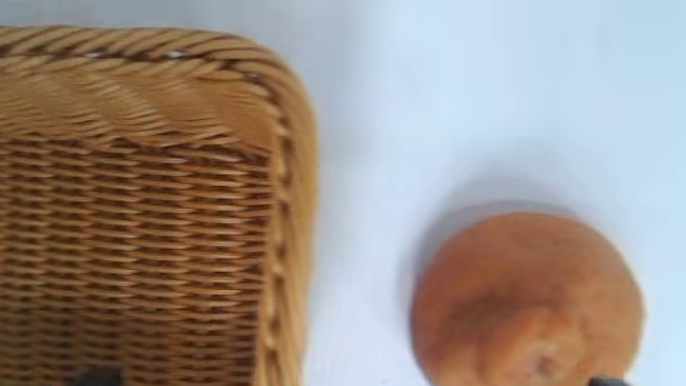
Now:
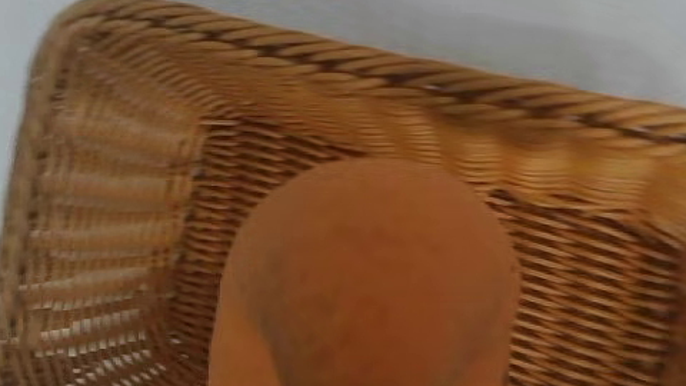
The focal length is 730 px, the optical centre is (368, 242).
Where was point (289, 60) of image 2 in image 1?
out of view
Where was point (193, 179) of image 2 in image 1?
out of view
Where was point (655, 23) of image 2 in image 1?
out of view
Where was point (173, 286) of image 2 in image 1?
out of view
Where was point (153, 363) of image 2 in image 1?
out of view
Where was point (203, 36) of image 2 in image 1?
out of view
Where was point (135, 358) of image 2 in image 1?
out of view
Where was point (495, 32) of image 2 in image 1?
out of view
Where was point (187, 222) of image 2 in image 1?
out of view
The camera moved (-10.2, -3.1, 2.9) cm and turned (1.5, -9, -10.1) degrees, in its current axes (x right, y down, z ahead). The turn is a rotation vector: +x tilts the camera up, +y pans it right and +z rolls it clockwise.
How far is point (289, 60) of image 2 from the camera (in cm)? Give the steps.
Same point in image 1: out of view, so can't triangulate
Depth by eye ≈ 24.7 cm
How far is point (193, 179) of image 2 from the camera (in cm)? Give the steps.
Same point in image 1: out of view, so can't triangulate
Depth by eye ≈ 34.8 cm
